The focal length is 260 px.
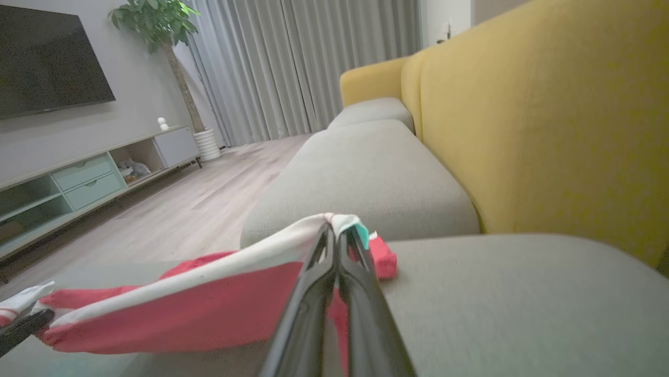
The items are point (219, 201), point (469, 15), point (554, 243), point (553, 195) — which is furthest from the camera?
point (219, 201)

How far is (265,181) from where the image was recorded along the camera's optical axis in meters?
2.066

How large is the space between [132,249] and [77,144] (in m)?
1.432

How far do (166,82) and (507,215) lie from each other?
148.03 inches

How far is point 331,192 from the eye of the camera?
0.649 m

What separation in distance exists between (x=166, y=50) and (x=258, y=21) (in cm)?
114.6

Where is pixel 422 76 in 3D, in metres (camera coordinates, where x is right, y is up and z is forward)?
(0.449, 0.680, 1.310)

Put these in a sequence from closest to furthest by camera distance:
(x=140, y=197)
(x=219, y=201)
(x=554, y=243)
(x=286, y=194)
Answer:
(x=554, y=243)
(x=286, y=194)
(x=219, y=201)
(x=140, y=197)

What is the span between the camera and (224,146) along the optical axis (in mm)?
3974

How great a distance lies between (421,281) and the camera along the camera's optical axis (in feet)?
1.028

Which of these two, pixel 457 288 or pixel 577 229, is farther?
pixel 577 229

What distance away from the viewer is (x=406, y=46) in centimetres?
305.0

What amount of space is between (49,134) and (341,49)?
2.980 metres

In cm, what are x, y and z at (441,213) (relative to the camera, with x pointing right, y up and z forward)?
(22.9, -0.9, 55.1)

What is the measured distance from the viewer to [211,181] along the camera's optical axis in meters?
2.383

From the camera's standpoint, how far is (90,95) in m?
2.115

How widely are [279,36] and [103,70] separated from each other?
193.4 centimetres

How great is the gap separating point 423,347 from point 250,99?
3975 mm

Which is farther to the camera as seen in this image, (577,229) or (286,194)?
(286,194)

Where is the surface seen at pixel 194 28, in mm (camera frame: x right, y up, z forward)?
(-1513, 1950, 2699)

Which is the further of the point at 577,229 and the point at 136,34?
the point at 136,34

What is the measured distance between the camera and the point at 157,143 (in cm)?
242.7

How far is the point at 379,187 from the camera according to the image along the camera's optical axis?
2.063 ft
